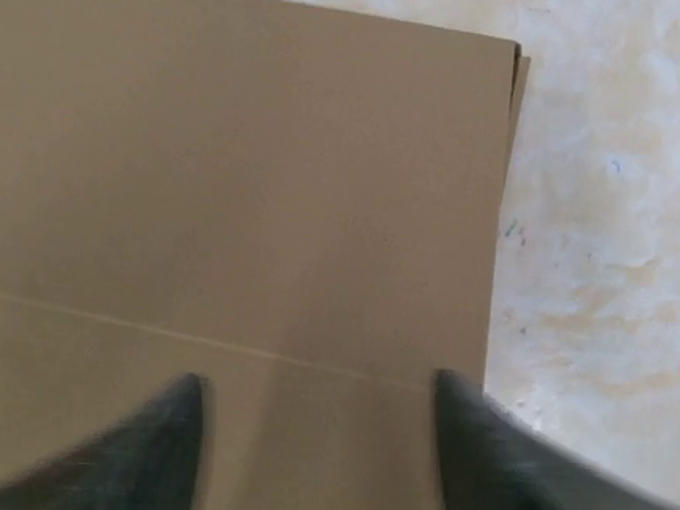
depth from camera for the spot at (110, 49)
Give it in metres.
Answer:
About 0.279 metres
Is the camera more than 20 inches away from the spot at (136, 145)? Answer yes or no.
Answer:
No
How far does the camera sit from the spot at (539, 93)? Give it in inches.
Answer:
About 14.5 inches
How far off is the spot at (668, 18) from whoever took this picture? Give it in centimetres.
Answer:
About 37.0 centimetres
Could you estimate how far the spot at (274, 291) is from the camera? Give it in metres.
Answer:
About 0.215 metres
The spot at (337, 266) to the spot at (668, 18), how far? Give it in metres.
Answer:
About 0.265 metres
